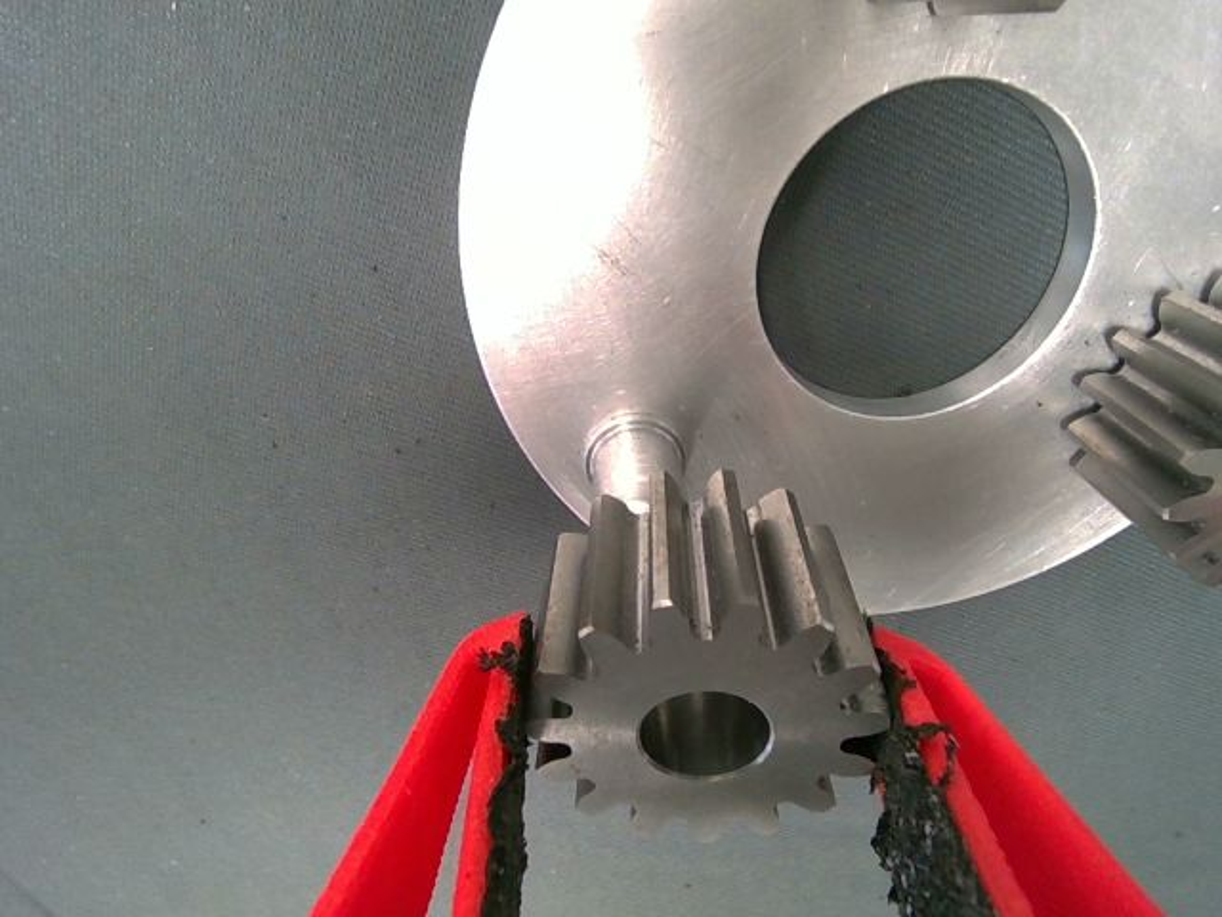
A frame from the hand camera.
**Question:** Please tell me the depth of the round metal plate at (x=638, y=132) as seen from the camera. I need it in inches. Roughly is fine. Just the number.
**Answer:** 4

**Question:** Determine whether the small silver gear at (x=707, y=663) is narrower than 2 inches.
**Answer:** yes

